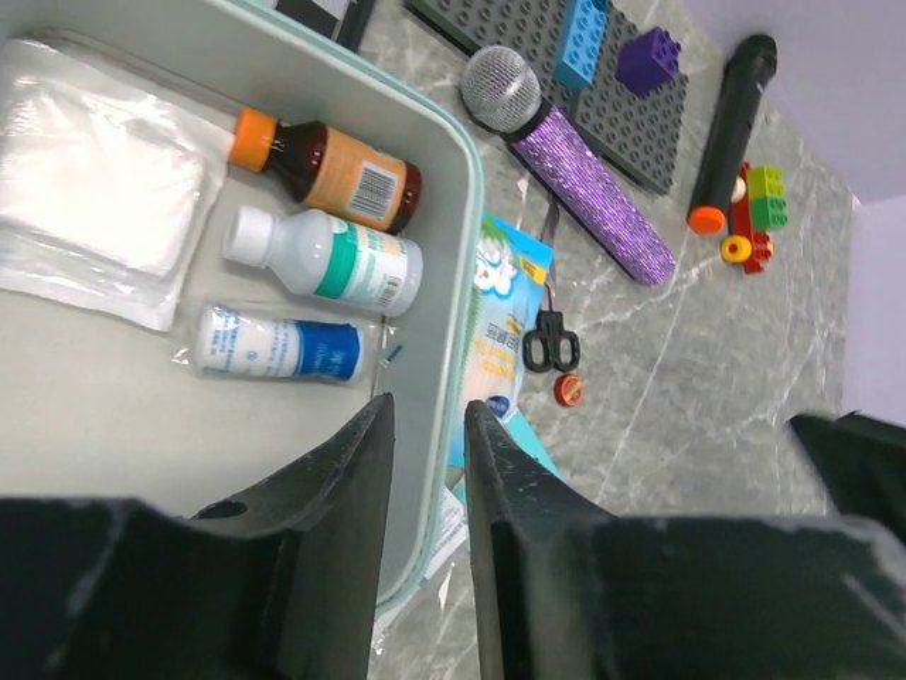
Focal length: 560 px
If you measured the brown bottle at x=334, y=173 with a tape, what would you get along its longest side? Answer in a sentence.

From one end to the other, the brown bottle at x=334, y=173 is roughly 10.0 cm.

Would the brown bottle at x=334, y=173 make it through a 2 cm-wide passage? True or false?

False.

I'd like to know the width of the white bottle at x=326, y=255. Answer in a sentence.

Measured across, the white bottle at x=326, y=255 comes to 4.1 cm.

